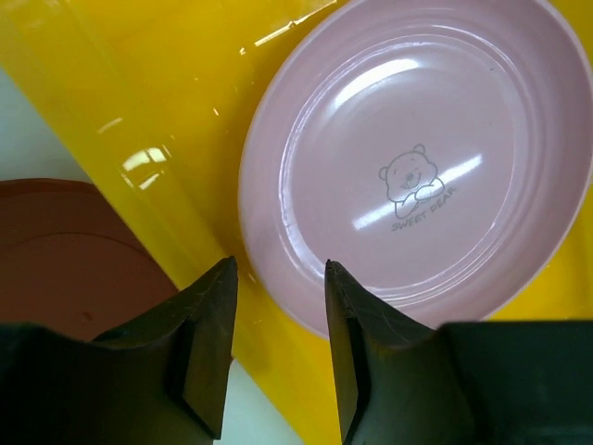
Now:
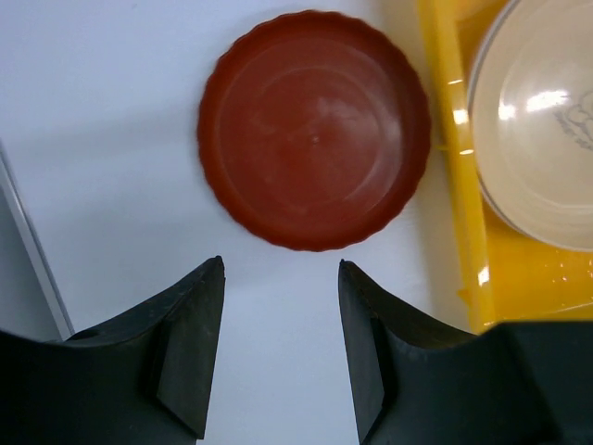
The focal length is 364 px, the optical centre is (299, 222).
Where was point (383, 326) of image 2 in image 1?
on the gripper
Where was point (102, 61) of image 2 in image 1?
out of view
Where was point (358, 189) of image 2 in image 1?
hidden
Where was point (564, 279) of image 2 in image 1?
hidden
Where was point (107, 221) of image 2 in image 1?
out of view
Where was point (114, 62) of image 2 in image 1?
out of view
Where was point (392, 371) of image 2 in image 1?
on the gripper
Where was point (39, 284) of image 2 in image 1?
out of view
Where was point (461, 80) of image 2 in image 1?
hidden
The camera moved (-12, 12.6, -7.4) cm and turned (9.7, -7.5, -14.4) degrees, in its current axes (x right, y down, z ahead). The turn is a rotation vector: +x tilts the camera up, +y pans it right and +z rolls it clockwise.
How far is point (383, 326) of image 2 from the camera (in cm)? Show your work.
Match in image 1: it moves with the camera, so can't triangulate
Depth ≈ 7.9 cm
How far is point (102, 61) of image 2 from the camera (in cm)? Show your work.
Match in image 1: out of view, so can't triangulate
Depth ≈ 27.1 cm
